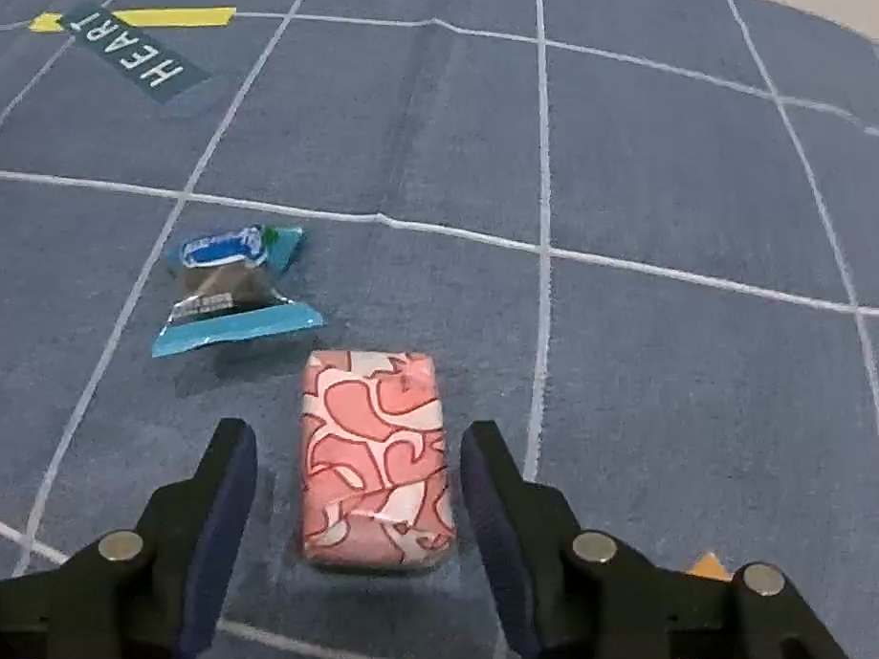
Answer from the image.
- With image x growing to the right, if the target is the pink patterned packet at [377, 464] and the gripper is at the blue-wrapped sweet, is the error (target x minus gripper x) positive or negative?
= positive
- A person stands opposite the camera, facing it. Is 'reach right from the pink patterned packet at [377, 464]' the right advice for getting the blue-wrapped sweet?
= yes
